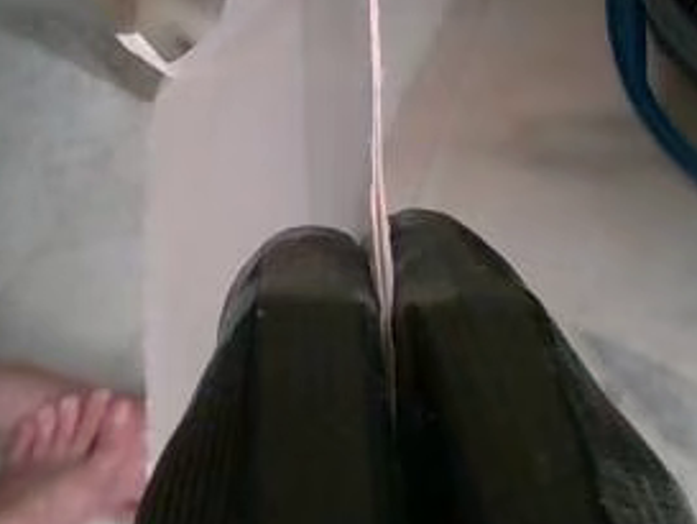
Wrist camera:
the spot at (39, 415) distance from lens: 749 mm
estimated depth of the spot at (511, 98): 809 mm
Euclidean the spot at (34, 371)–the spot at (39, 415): 46 mm
